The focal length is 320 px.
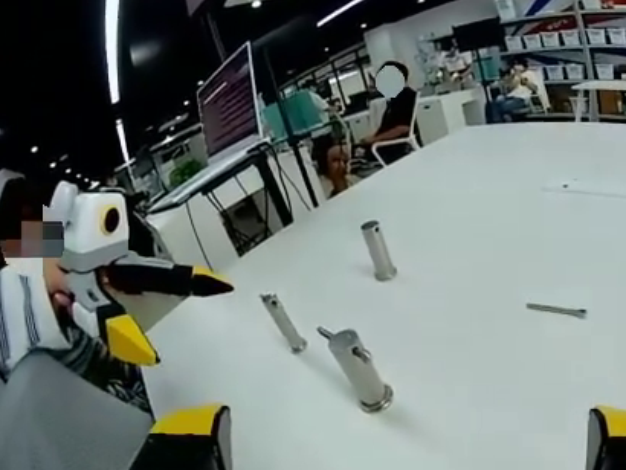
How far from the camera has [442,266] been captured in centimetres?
32.6

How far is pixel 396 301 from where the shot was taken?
0.998ft

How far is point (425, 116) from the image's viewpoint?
3141mm

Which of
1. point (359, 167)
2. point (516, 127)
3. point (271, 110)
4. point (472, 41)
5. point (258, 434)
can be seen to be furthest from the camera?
point (472, 41)

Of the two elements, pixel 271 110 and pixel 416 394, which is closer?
pixel 416 394

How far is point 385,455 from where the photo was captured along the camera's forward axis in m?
0.16

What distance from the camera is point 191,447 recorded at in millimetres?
105

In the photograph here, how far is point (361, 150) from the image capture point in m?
2.24

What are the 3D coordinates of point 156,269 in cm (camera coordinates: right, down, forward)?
(-16.4, 3.0, 30.6)

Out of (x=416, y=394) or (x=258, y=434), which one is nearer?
(x=416, y=394)

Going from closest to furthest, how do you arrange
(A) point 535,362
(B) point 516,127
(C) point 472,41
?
(A) point 535,362
(B) point 516,127
(C) point 472,41

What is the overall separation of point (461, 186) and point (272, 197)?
56.4 centimetres

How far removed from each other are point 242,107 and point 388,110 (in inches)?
72.54

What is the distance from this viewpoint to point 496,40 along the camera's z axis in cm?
274.8

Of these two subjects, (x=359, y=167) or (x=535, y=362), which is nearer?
(x=535, y=362)

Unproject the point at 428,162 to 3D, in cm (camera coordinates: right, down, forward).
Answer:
(26.7, -17.8, 72.4)

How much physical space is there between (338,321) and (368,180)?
1.664 feet

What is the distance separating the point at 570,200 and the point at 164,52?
472.2cm

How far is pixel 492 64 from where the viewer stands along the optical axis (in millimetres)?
3036

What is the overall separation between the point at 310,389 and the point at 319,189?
217.3 centimetres

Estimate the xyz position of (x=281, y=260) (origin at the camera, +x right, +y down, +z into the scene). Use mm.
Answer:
(-51, 39, 518)

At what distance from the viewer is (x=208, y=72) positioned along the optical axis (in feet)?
15.34
